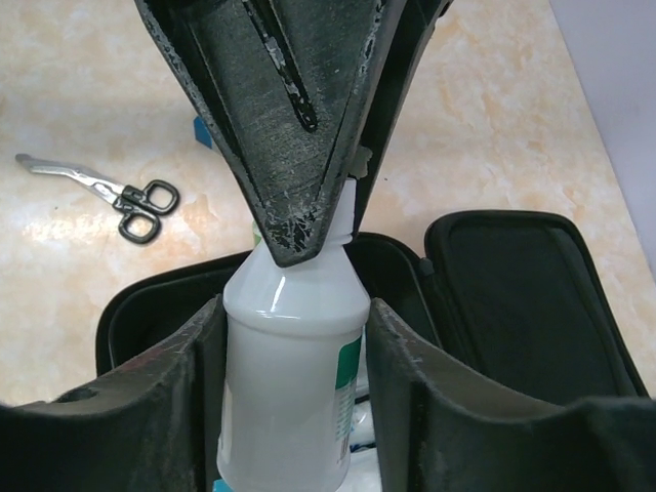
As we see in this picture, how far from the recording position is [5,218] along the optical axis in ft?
1.193

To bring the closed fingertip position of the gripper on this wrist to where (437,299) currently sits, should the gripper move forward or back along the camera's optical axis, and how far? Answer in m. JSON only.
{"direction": "forward", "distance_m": 0.170}

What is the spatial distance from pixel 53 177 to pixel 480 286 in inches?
14.65

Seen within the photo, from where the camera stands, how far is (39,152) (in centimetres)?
38.9

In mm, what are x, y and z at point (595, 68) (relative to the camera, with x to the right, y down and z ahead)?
(314, -209, 530)

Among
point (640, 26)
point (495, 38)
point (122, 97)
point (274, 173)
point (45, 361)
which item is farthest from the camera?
point (495, 38)

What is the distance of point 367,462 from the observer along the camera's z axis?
31.2 centimetres

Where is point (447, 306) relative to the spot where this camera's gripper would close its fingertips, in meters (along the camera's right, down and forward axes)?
(0.093, 0.021, 0.166)

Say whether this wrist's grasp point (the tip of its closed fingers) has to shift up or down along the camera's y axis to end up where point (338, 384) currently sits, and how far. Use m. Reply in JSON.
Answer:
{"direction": "down", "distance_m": 0.018}

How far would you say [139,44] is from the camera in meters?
0.448

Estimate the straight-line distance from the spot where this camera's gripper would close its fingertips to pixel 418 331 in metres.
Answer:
0.209

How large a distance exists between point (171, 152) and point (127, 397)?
0.380m

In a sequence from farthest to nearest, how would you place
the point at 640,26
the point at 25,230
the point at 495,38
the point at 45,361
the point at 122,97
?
the point at 495,38 → the point at 640,26 → the point at 122,97 → the point at 25,230 → the point at 45,361

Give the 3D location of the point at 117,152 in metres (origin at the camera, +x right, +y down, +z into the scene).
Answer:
(-0.196, -0.087, 0.404)

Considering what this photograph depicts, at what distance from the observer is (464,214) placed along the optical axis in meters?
0.358

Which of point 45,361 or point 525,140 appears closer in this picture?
point 45,361

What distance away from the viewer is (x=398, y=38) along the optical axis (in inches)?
4.94

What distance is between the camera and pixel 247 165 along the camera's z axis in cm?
11.2

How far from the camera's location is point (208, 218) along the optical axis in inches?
15.72

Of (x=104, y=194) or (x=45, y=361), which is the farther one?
(x=104, y=194)

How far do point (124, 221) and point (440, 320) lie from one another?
27.5 centimetres

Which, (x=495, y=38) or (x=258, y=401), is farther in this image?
(x=495, y=38)

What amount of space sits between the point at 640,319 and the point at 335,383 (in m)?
0.452

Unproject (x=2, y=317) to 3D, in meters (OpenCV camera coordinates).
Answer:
(-0.259, 0.057, 0.338)

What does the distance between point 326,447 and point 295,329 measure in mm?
41

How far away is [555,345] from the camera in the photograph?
1.170ft

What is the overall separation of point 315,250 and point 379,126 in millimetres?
45
